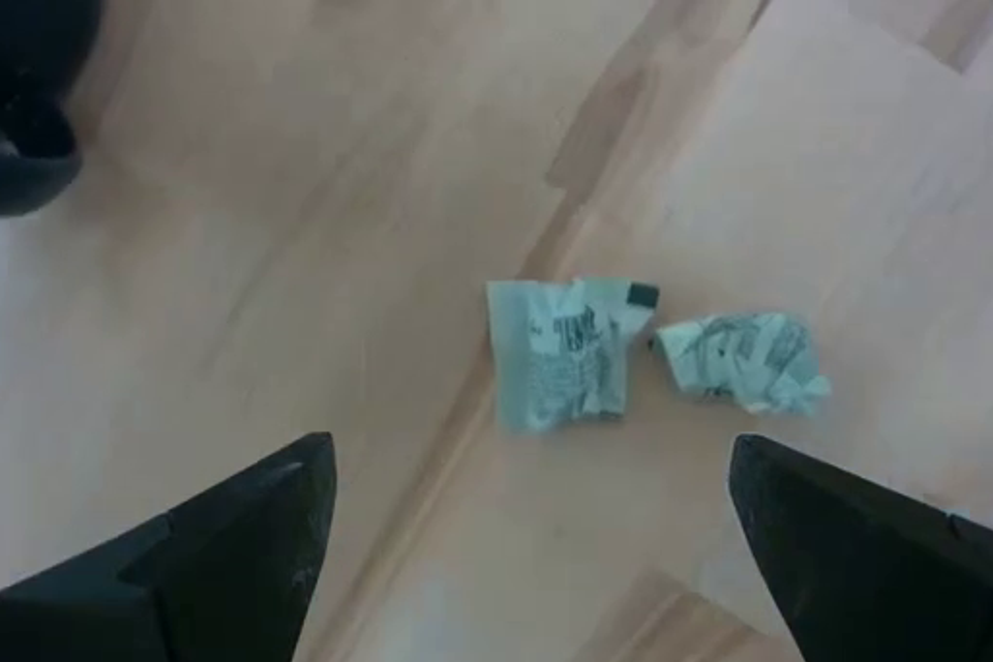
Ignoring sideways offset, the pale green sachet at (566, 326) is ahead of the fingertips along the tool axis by 2 inches.
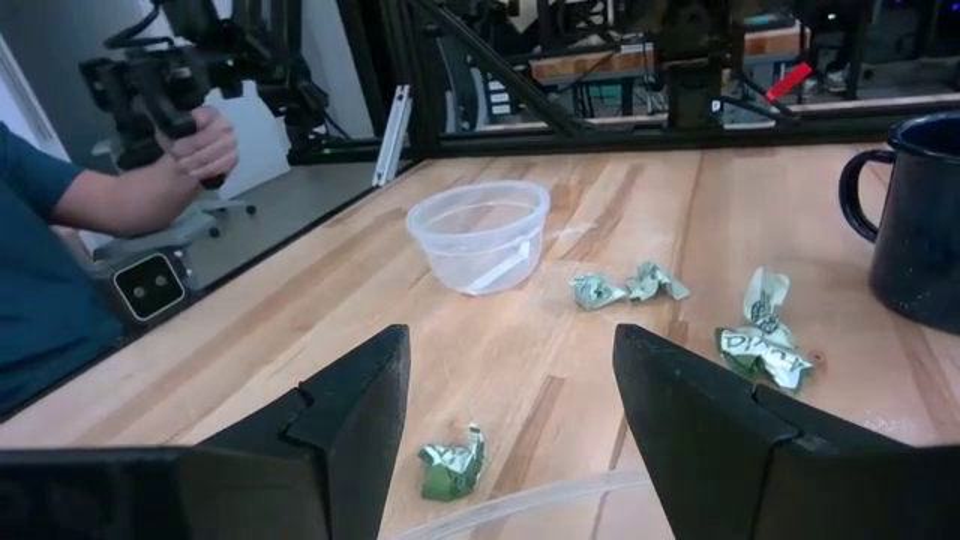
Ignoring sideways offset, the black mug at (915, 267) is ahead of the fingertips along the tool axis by 6 inches.
